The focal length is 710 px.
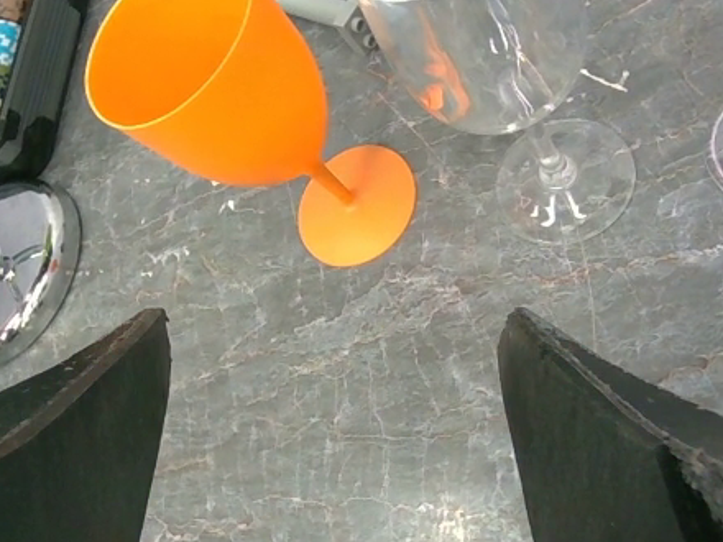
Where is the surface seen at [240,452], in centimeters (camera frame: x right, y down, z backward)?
(-6.5, 9.8, -38.6)

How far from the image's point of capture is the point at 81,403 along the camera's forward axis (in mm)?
97

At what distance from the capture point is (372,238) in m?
0.391

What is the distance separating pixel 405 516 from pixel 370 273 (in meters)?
0.125

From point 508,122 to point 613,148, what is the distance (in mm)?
118

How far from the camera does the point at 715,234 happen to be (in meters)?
0.313

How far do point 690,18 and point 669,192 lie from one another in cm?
9.5

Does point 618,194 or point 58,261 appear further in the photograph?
point 58,261

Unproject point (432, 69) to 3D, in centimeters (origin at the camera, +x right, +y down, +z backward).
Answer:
(2.3, -6.5, -22.7)

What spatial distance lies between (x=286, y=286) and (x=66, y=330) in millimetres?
178

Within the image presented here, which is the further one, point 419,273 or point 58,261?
point 58,261

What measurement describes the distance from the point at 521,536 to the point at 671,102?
213 millimetres

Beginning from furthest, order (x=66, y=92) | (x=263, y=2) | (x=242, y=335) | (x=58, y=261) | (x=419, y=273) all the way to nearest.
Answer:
1. (x=66, y=92)
2. (x=58, y=261)
3. (x=242, y=335)
4. (x=419, y=273)
5. (x=263, y=2)

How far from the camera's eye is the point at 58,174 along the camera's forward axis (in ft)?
1.796

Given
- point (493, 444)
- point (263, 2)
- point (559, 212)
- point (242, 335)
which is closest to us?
point (263, 2)

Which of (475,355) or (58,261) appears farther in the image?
(58,261)

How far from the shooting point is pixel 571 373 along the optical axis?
0.107 meters

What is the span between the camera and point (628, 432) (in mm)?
85

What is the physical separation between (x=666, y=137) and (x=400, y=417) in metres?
0.185

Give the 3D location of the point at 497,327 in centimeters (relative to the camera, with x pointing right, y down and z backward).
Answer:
(6.5, 2.7, -34.4)

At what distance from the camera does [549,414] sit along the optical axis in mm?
116

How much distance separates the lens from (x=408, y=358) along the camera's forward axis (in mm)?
359

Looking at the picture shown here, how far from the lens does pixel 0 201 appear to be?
0.539 m
